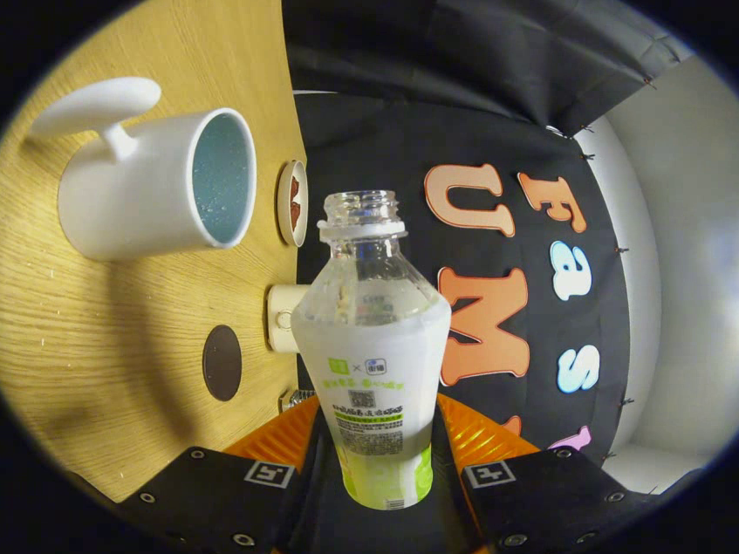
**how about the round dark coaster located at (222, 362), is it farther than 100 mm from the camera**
Yep.

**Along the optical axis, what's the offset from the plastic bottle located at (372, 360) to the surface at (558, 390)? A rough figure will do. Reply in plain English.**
I'd say 635 mm.

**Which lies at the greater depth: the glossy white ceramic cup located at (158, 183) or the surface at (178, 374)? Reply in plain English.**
The farther one is the surface at (178, 374).

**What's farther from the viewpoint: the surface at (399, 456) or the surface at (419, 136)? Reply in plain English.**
The surface at (419, 136) is the more distant one.

